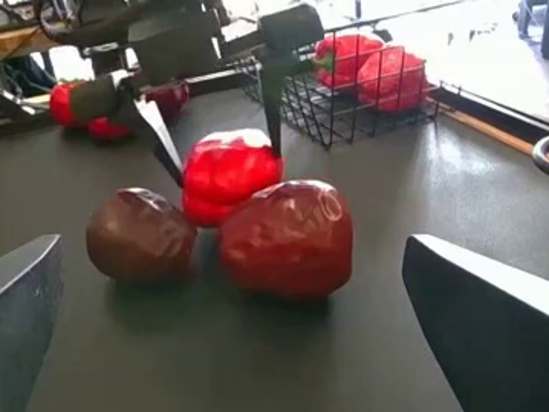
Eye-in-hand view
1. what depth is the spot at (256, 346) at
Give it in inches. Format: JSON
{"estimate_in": 12.1}
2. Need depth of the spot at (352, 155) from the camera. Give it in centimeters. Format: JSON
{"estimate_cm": 51.1}
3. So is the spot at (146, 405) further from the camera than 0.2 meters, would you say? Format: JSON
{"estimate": true}
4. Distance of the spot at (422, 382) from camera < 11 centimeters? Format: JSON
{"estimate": false}
